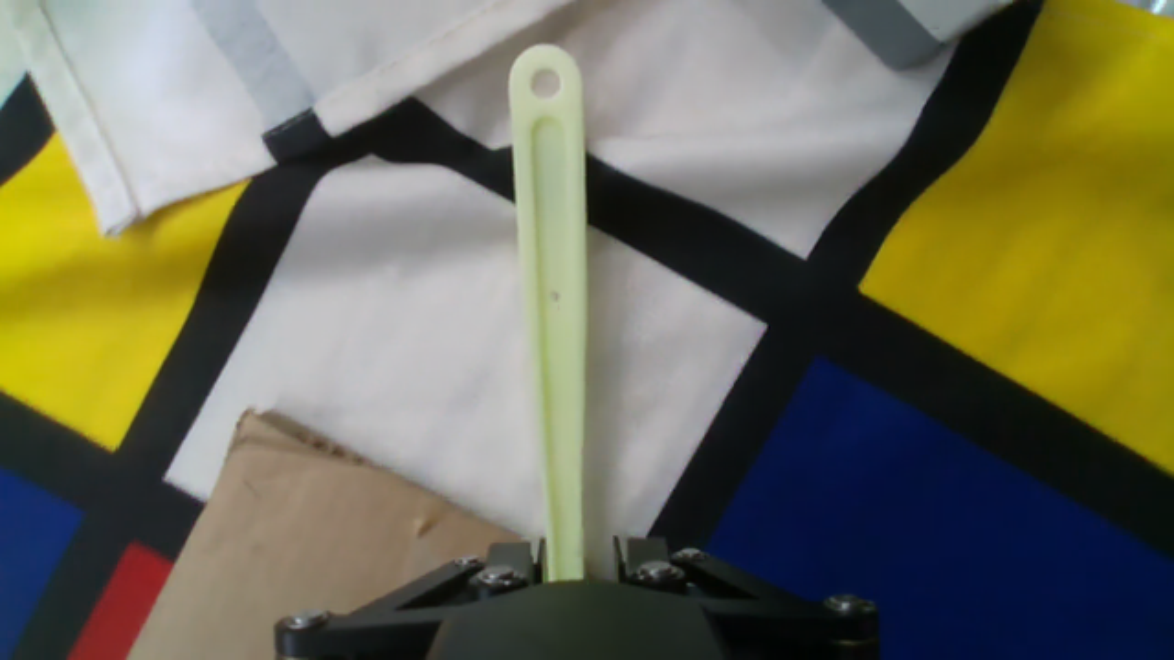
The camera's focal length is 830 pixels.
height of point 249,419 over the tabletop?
0.000 meters
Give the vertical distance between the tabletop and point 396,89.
0.017 meters
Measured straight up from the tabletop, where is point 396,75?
0.017 meters
